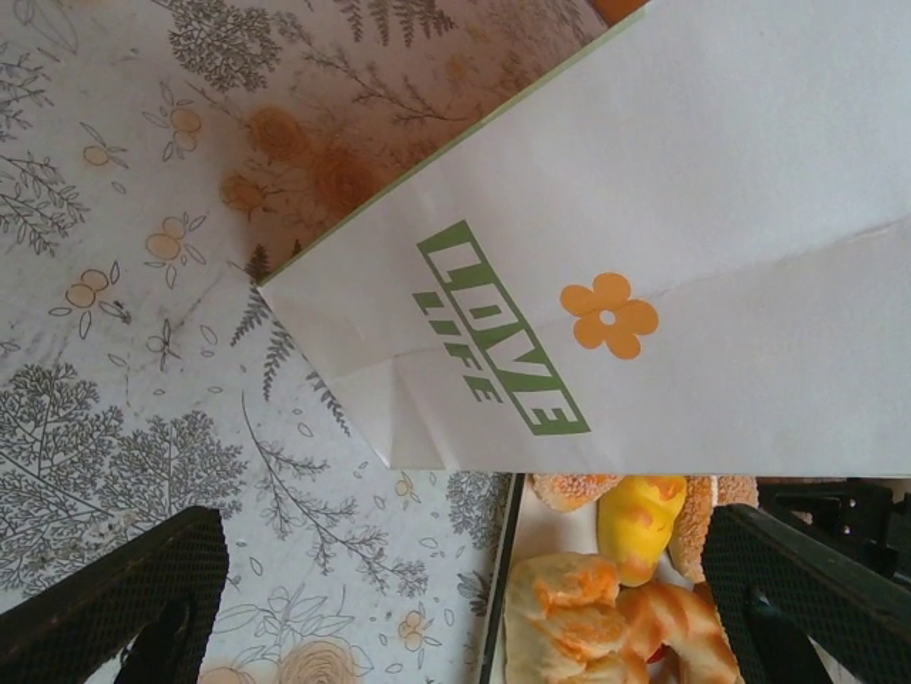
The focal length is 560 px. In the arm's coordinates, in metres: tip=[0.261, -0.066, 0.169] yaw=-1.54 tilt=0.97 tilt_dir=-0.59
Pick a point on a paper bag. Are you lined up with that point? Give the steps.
Paper bag: pixel (646, 274)
Where the gripper would land, going straight down: (199, 513)
Error right in the picture ~ 0.046 m
Error up in the picture ~ 0.056 m
Picture right, in the arm's axes = (cos(yaw), sin(yaw)) = (cos(-1.54), sin(-1.54)) = (0.031, -1.000)
Picture up, in the arm's axes = (-sin(yaw), cos(yaw)) = (1.000, 0.031)
Move = error right * picture right + error up * picture up = 0.046 * (0.031, -1.000) + 0.056 * (1.000, 0.031) = (0.057, -0.044) m
Target = tip + move = (0.261, -0.066) + (0.057, -0.044) = (0.318, -0.110) m
Distance to move = sqrt(0.057**2 + (-0.044)**2) = 0.072 m
Lined up (within 0.02 m)? 0.072 >= 0.02, so no
